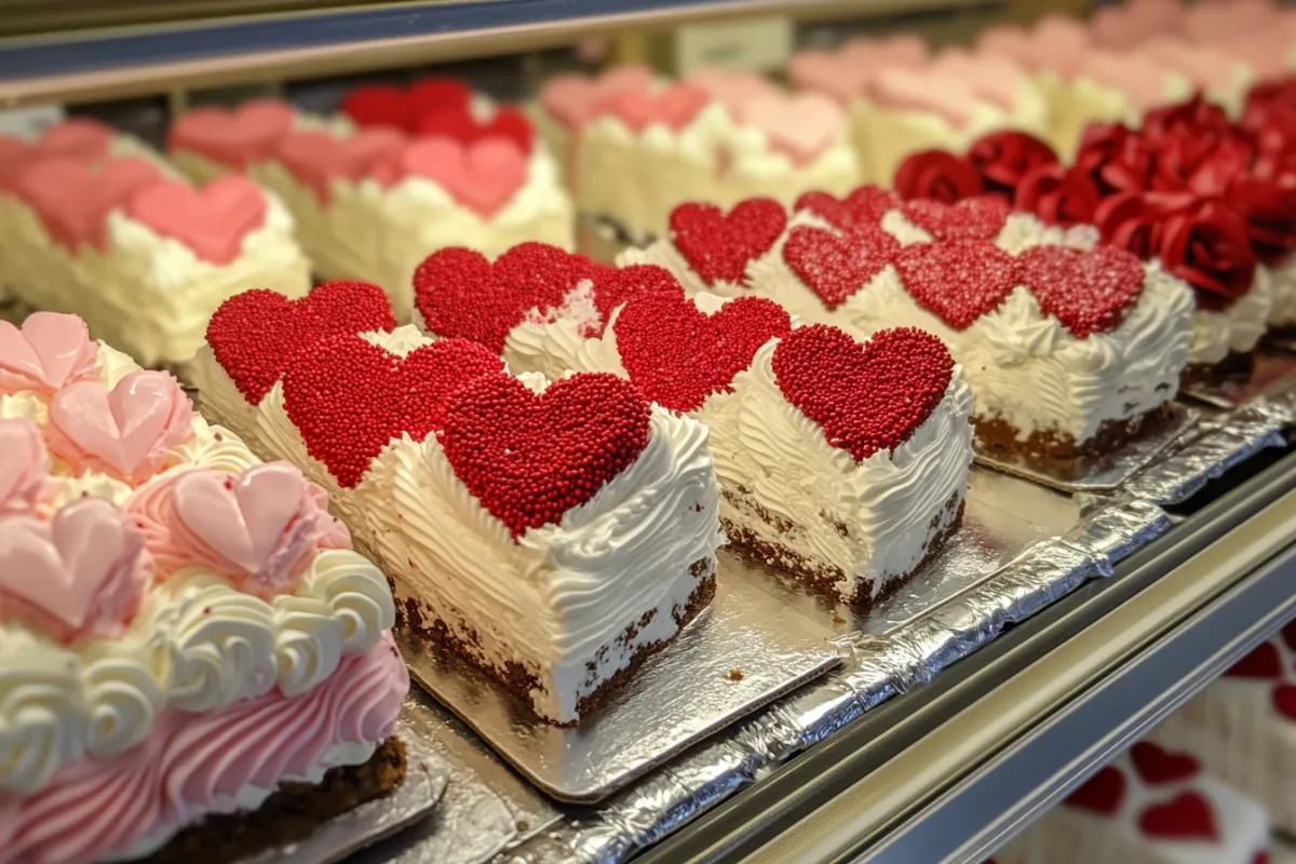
- distance from the red icing rose near (1206,248) to the pink heart decoration near (119,423): 382mm
- camera depth of the point at (283,393): 488mm
- direct distance the red sprinkle heart near (375,395)–the pink frosting heart near (251,524): 90mm
- est. distance the point at (913,532) to the point at (229,23): 228mm
- range delta the red icing rose near (1206,248) minus the point at (229,23): 161mm
- the pink frosting heart near (251,524) distance from lens: 394mm
- farthest of the point at (684,152) and the red sprinkle heart near (375,395): the point at (684,152)
- spatial distance the point at (283,393) to the point at (684,152): 365mm
